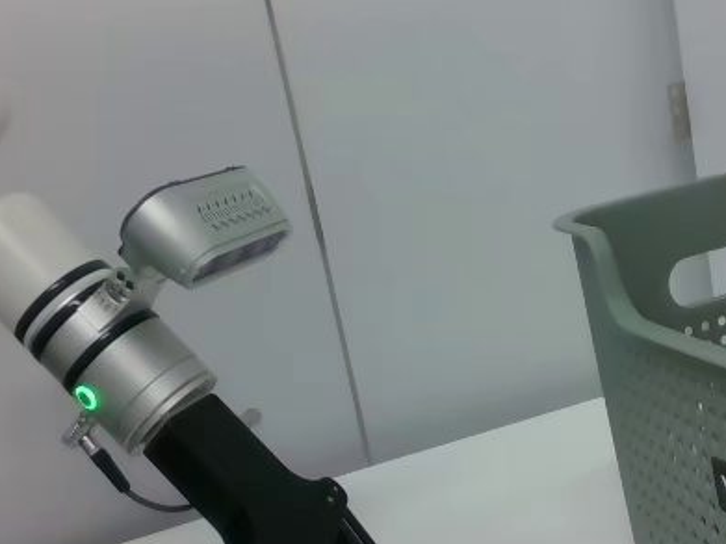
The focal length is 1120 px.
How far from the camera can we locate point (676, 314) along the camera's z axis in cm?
57.2

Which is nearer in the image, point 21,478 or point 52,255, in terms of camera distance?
point 52,255

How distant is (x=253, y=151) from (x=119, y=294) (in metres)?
0.295

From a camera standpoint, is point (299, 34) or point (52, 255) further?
point (299, 34)

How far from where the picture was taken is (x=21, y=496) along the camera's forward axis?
2.706 ft

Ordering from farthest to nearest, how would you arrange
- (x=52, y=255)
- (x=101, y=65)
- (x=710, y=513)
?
(x=101, y=65)
(x=52, y=255)
(x=710, y=513)

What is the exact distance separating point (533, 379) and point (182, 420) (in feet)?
1.420

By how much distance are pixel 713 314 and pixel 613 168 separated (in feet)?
1.079

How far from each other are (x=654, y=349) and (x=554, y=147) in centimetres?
44.7

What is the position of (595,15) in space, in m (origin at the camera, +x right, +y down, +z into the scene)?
(0.179, -0.197, 0.864)

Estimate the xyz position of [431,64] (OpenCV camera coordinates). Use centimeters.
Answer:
(5.2, -15.7, 84.9)

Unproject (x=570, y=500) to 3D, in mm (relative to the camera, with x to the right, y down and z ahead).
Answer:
(132, 145, 705)

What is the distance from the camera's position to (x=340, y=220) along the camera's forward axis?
857 millimetres

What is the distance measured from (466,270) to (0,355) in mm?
349

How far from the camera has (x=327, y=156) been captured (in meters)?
0.847

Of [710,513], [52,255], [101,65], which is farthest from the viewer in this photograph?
[101,65]

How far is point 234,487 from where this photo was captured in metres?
0.528

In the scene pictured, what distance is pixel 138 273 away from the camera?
1.894 ft

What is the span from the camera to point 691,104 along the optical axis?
859mm

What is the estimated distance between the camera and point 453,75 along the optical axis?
854 mm

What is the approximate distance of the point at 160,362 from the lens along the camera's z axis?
545mm

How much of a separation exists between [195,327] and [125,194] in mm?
111
